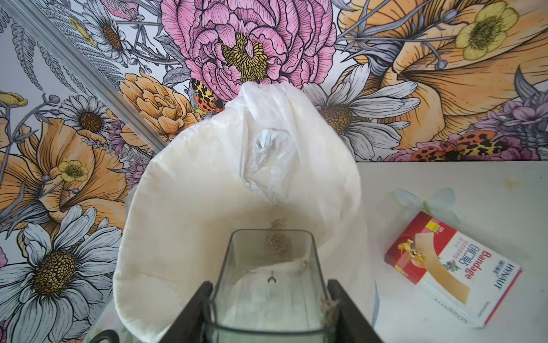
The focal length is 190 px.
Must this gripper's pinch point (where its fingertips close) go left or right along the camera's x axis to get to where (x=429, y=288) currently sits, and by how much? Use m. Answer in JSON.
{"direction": "right", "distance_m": 0.249}

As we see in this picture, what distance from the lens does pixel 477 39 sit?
10.75 inches

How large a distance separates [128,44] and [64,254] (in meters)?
0.520

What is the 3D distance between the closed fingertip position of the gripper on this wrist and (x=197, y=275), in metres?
0.206

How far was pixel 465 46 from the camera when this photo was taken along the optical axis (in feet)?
0.927

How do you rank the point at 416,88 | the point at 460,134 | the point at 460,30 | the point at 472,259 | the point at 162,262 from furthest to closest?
the point at 460,134 → the point at 416,88 → the point at 472,259 → the point at 460,30 → the point at 162,262

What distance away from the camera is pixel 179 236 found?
0.868 ft

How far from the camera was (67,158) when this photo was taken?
0.500 m

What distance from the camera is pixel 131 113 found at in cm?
61.3

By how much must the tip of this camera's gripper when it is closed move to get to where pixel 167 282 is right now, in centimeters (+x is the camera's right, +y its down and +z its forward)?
(-11.2, 5.5, 11.7)

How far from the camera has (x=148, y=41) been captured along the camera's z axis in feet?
1.392

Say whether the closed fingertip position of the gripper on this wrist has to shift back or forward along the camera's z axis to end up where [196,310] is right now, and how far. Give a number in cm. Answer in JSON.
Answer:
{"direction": "back", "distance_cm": 2.4}

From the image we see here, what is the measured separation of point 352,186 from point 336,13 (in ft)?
0.950

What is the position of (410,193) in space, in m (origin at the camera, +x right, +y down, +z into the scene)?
(0.309, 0.029, 0.417)

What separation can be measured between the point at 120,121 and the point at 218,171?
19.59 inches

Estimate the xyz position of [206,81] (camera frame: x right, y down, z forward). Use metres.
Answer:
(-0.150, -0.219, 0.461)

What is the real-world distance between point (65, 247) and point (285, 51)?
0.701 m

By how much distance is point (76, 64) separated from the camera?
0.500m

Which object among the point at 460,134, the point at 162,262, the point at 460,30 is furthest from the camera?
the point at 460,134

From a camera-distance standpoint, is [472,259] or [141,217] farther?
[472,259]

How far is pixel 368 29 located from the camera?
300 millimetres

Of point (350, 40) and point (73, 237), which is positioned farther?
point (73, 237)

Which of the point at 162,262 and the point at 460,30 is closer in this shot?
the point at 162,262

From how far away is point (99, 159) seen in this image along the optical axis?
0.561 metres

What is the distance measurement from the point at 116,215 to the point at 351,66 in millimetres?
738

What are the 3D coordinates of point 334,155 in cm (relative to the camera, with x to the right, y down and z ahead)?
(6.1, -2.0, 17.7)

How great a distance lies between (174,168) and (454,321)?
1.575ft
